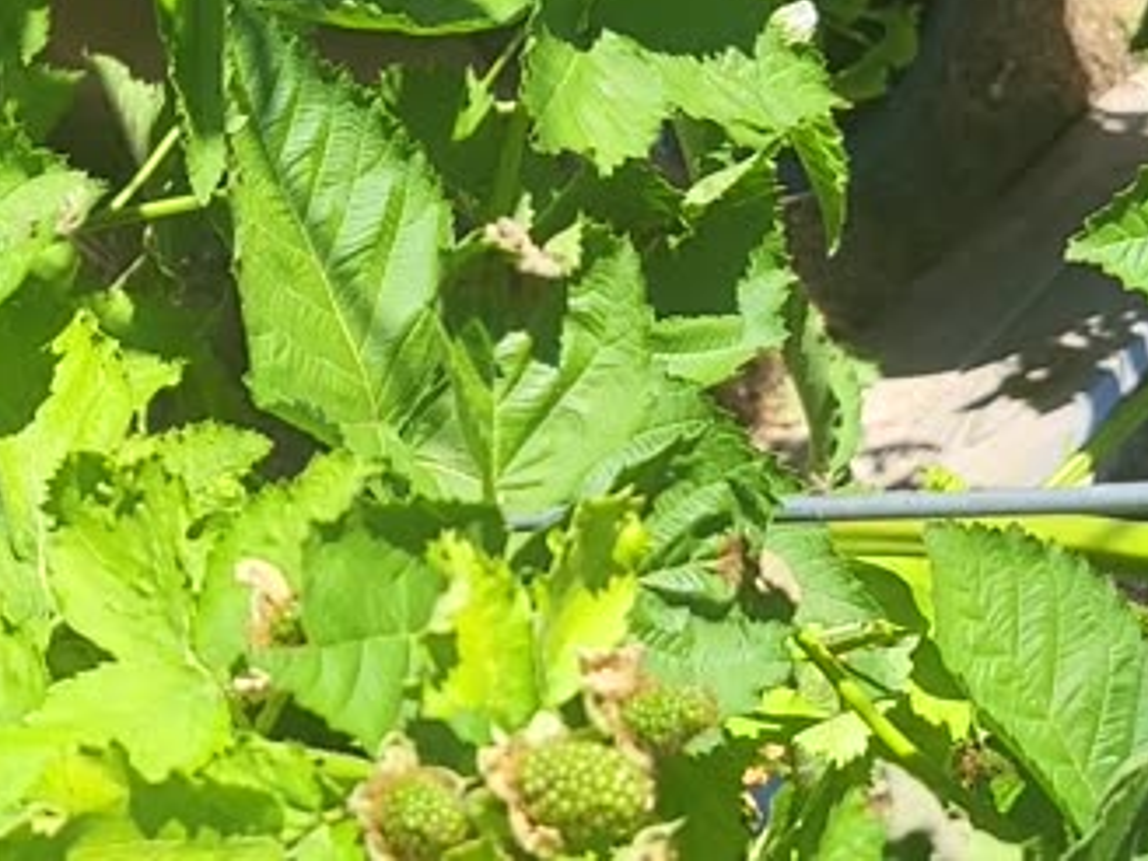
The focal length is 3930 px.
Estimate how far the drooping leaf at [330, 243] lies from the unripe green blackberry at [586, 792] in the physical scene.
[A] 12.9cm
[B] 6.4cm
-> A
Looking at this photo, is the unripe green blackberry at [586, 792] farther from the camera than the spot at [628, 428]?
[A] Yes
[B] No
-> B
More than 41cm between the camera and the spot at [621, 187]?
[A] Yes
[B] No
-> A
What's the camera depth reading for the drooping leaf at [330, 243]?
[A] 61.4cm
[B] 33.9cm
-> A
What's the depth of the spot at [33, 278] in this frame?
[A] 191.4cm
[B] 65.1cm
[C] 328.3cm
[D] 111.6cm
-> B
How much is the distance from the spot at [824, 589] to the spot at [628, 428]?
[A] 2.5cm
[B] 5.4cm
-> B
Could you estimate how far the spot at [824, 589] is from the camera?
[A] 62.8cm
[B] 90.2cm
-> A
